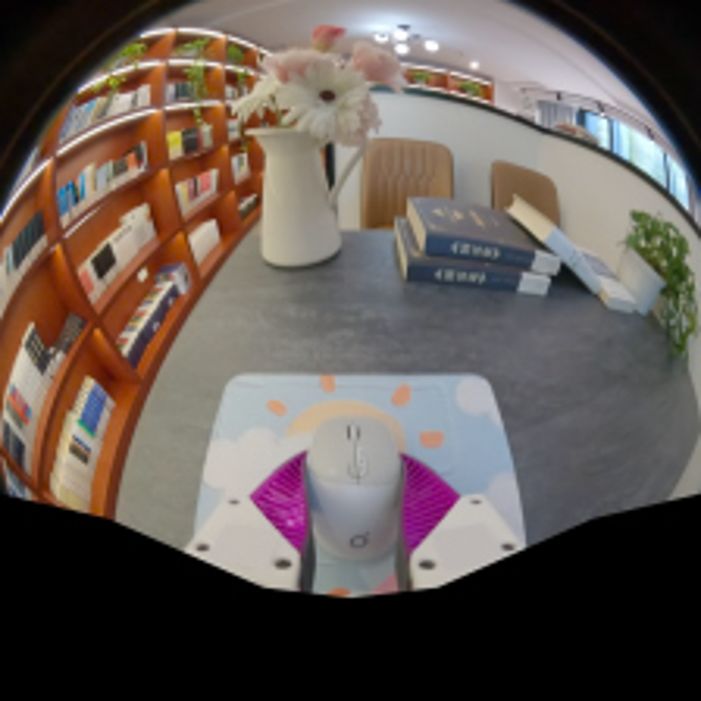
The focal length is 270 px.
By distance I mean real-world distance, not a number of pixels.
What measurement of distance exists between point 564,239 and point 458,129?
108.3cm

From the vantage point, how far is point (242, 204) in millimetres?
2209

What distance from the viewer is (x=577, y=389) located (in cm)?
22.9

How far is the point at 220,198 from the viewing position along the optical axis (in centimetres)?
172.5

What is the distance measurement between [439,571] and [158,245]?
5.297 ft

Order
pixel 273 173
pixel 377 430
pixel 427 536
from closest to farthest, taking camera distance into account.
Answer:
pixel 427 536, pixel 377 430, pixel 273 173

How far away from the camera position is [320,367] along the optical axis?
26.1 cm

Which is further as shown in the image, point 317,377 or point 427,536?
point 317,377

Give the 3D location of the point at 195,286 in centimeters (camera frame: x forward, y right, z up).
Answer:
(156.6, -102.7, 41.8)

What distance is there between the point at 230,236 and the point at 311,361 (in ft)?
7.510

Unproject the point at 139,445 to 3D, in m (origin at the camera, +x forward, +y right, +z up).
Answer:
(0.195, -0.210, -0.095)

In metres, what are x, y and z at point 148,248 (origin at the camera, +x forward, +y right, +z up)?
(1.104, -1.106, 0.551)

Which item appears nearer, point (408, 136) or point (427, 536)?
point (427, 536)

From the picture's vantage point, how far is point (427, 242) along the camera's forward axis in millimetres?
330

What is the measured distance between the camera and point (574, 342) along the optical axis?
10.95 inches

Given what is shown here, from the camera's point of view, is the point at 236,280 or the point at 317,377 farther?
the point at 236,280

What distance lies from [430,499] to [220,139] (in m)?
2.409

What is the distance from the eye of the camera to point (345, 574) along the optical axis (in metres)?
0.138

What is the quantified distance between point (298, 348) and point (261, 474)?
5.21 inches

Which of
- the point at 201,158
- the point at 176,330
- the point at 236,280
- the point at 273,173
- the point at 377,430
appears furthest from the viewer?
the point at 201,158

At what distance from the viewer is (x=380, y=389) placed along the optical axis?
0.794 feet

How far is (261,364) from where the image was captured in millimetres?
264

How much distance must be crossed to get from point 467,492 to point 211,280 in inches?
79.39
